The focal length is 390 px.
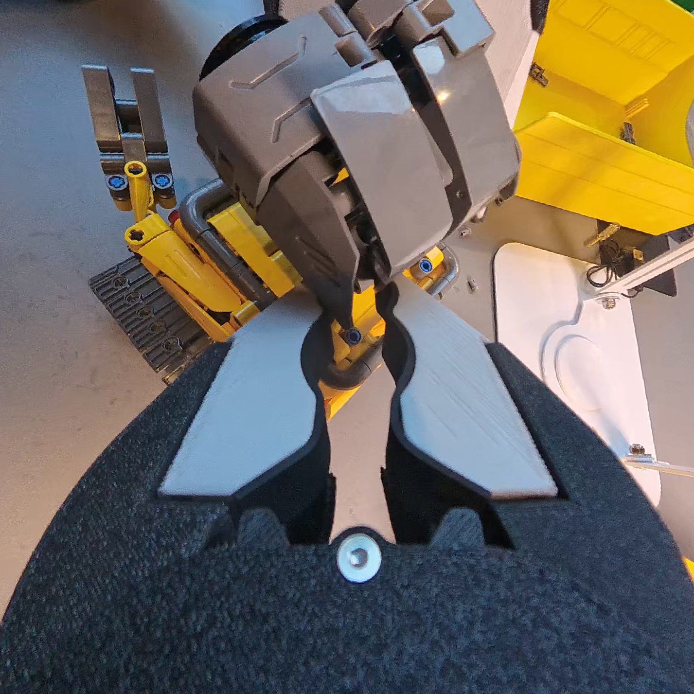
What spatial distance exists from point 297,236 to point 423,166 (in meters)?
0.035

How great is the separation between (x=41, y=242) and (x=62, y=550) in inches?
8.82

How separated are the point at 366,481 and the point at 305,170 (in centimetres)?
21.8

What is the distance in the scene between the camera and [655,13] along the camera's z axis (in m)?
0.348

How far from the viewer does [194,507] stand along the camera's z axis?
66mm

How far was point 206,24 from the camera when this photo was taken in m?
0.278

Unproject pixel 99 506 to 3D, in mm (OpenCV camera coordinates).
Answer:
(-38, 24, 66)

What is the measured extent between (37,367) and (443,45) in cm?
23.7

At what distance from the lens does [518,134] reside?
0.867 feet

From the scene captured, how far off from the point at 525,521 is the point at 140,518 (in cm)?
5.8

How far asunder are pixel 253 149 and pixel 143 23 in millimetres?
289

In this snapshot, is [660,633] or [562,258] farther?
[562,258]

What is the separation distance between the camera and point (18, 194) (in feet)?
0.725

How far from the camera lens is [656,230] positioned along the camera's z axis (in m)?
0.406

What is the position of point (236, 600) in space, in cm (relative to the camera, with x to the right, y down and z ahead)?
(-1.3, 3.0, 5.2)

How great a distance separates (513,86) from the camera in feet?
0.403

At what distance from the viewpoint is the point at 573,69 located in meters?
0.409

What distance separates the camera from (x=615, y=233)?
400mm

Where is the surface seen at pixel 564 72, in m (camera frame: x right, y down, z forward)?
(0.257, -0.324, 0.412)
